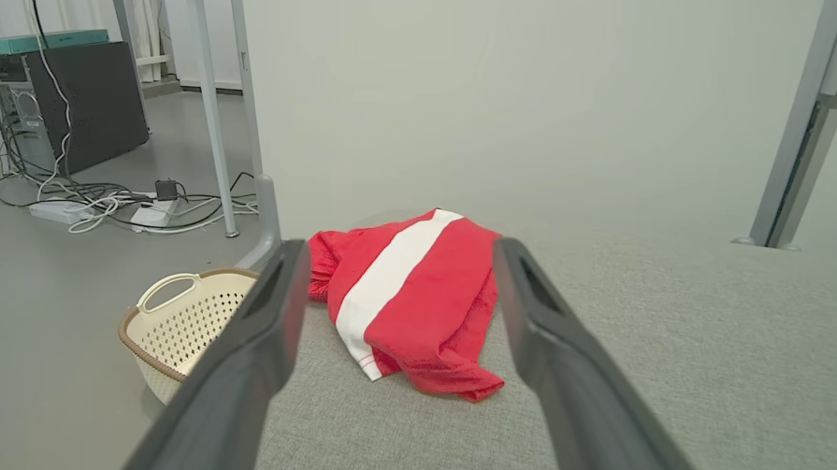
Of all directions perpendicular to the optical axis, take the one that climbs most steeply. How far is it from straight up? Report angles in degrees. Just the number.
27
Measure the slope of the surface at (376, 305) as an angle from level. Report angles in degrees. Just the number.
5
